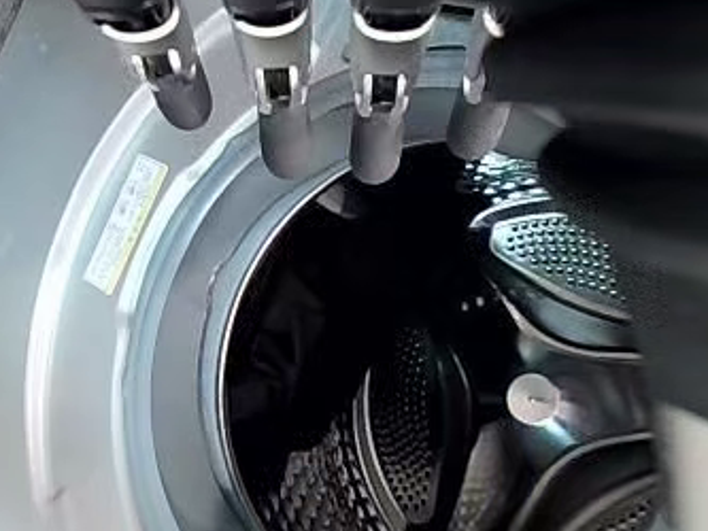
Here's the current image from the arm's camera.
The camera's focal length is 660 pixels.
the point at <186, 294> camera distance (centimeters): 38.4
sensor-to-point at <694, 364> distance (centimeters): 6.0
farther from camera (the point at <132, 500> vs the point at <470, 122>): point at <132, 500>
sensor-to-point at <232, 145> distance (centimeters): 37.4
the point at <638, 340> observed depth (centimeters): 6.7
